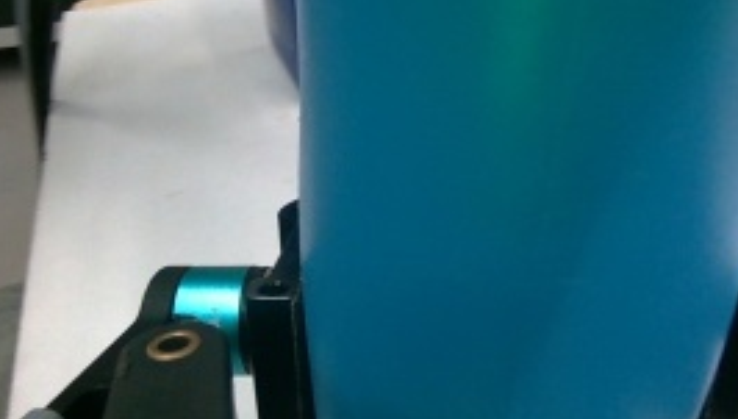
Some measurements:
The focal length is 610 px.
Looking through the camera, the point at (173, 292) is about 8.5 centimeters away.
The distance from the camera to the point at (167, 9) comes out to 48.8 centimeters.
The camera is separated from the point at (278, 81) by 38.7 centimeters.
